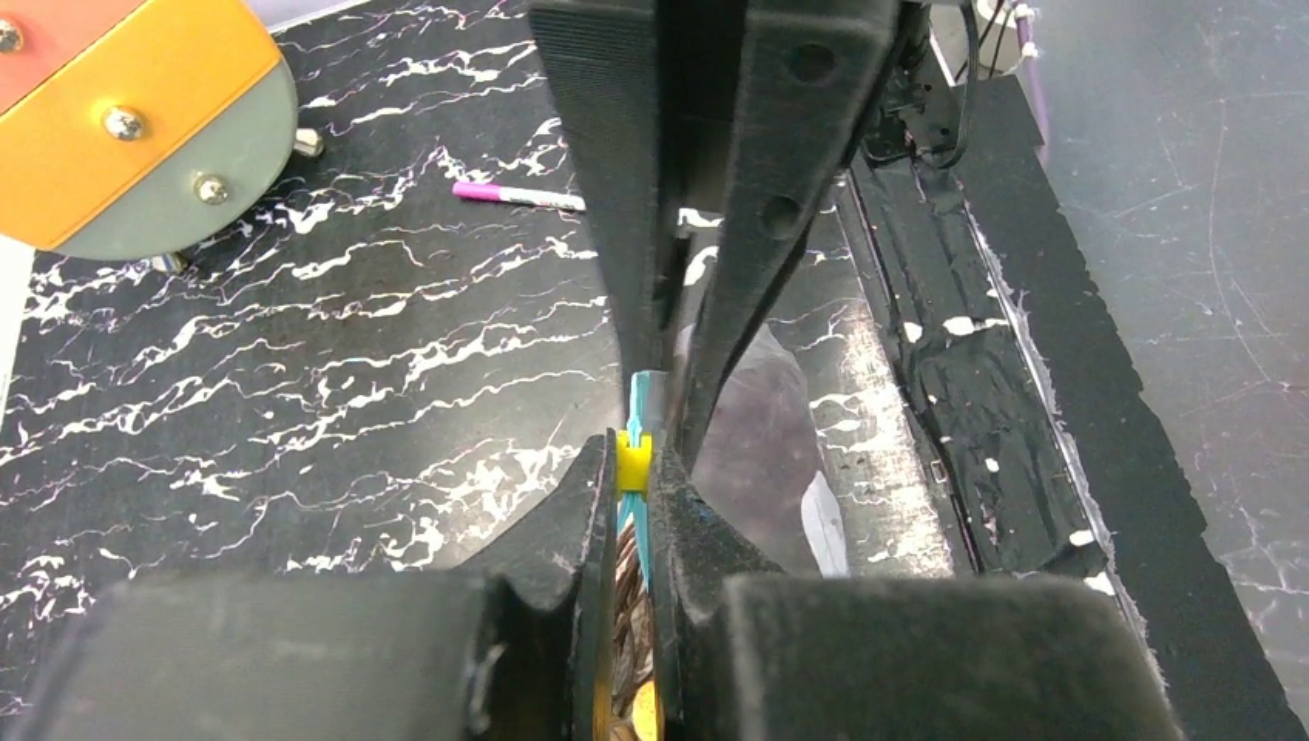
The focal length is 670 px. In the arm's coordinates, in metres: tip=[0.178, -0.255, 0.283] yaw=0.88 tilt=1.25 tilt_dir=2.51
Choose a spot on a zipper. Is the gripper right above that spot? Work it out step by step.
Zipper: at (641, 400)
Going straight down, the gripper lands at: (715, 573)
Gap right in the image ≈ 0.001 m
Gap up in the image ≈ 0.015 m
Image right, in the arm's axes = (cos(yaw), sin(yaw)) = (cos(0.88), sin(0.88)) = (0.637, 0.771)
Image up, in the arm's axes = (-sin(yaw), cos(yaw)) = (-0.771, 0.637)
Move = gap right × image right + gap up × image up = 0.001 × (0.637, 0.771) + 0.015 × (-0.771, 0.637) = (-0.011, 0.010) m
New position = tip + move = (0.178, -0.255) + (-0.011, 0.010) = (0.167, -0.245) m
Distance to move = √((-0.011)² + 0.010²) = 0.015 m
Lined up (within 0.02 m)? 0.015 < 0.02, so yes
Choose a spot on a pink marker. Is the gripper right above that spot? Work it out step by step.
Pink marker: at (516, 196)
Going straight down, the gripper lands at: (715, 573)
Gap right in the image ≈ -0.145 m
Gap up in the image ≈ 0.282 m
Image right, in the arm's axes = (cos(yaw), sin(yaw)) = (cos(0.88), sin(0.88)) = (0.637, 0.771)
Image up, in the arm's axes = (-sin(yaw), cos(yaw)) = (-0.771, 0.637)
Move = gap right × image right + gap up × image up = -0.145 × (0.637, 0.771) + 0.282 × (-0.771, 0.637) = (-0.310, 0.068) m
New position = tip + move = (0.178, -0.255) + (-0.310, 0.068) = (-0.132, -0.187) m
Distance to move = √((-0.310)² + 0.068²) = 0.317 m
Lined up (within 0.02 m)? 0.317 ≥ 0.02, so no
